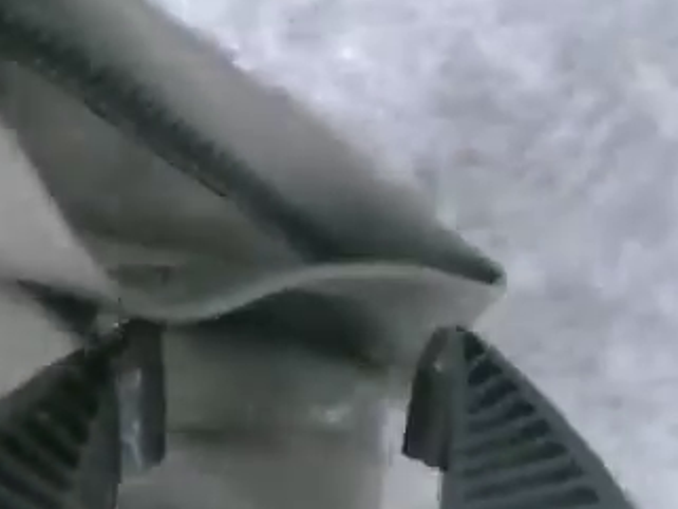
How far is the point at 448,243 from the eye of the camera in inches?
6.60

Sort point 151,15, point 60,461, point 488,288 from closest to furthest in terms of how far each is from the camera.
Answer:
1. point 60,461
2. point 151,15
3. point 488,288

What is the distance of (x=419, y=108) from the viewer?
0.163m

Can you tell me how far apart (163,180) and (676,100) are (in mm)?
93

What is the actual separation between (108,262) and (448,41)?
0.067 meters

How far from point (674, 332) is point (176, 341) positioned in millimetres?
99

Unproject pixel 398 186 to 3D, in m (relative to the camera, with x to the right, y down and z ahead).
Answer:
(0.010, -0.011, 0.163)

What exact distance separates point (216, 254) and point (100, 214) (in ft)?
0.064

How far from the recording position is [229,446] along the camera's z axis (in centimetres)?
15.9

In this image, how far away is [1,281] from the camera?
141 mm

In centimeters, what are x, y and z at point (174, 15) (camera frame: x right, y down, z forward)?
(-2.5, -3.7, 14.3)

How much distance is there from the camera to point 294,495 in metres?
0.164

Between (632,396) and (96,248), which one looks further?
(632,396)

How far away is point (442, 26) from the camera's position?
0.159m

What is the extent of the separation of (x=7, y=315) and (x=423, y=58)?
79mm

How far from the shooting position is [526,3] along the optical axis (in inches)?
6.41

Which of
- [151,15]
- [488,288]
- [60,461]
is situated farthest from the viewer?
[488,288]

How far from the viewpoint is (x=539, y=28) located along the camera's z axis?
16.5 cm

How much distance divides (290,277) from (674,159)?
78 millimetres

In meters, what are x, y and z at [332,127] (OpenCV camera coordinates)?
(-0.001, -0.021, 0.157)

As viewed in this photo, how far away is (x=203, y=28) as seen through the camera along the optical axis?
0.478 feet

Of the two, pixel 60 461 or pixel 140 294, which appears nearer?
pixel 60 461

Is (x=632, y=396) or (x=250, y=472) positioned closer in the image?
(x=250, y=472)
